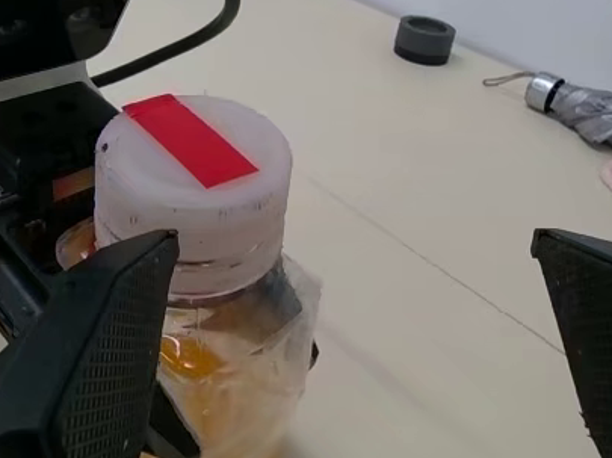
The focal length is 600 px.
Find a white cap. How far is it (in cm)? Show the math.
Position in the image: (228, 222)
Edges: (95, 196), (287, 196)
Size in pixels = 287 - 95 = 192 px
Physical size: about 4.1 cm
Distance from the camera = focal length * physical size / size in pixels = 600 * 4.1 / 192 = 12.8 cm
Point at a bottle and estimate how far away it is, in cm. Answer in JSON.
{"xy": [238, 331], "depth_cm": 13.3}
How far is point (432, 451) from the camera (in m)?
0.26
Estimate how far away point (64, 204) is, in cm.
16.0
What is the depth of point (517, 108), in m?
0.61
